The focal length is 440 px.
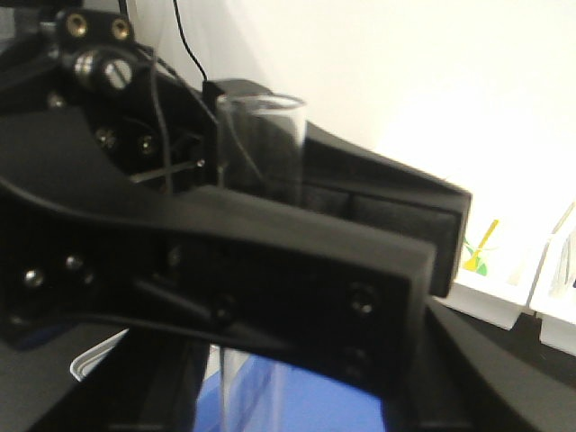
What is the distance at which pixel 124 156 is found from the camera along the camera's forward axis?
107 millimetres

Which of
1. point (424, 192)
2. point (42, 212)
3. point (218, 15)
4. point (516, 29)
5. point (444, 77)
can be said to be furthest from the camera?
point (218, 15)

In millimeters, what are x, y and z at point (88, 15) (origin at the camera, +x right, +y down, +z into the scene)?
(-47, -44, 106)

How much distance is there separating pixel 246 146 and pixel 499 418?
0.225 ft

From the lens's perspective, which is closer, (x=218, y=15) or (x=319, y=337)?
(x=319, y=337)

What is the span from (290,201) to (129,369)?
4.9cm

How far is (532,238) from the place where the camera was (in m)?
0.646

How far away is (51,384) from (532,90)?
689 millimetres

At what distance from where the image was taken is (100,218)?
0.229 ft

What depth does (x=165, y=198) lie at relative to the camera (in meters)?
0.077

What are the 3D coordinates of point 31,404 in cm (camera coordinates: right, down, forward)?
(-25.5, 20.3, 44.8)

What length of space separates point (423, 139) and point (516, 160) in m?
0.143

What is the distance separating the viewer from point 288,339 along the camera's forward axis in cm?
7.2

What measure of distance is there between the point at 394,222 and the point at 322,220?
26 mm

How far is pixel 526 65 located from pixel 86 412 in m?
0.676

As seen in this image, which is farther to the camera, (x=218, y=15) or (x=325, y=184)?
(x=218, y=15)

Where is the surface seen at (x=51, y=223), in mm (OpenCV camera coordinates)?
(-40, 4, 76)

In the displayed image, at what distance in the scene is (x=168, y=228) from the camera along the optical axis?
0.070m

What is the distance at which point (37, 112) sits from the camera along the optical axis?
0.316ft

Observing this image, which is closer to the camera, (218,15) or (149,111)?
(149,111)

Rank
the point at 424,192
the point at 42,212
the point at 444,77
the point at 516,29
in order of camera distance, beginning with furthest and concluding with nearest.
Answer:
1. the point at 444,77
2. the point at 516,29
3. the point at 424,192
4. the point at 42,212

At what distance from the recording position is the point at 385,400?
70 mm

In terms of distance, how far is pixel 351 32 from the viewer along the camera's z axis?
75.8cm
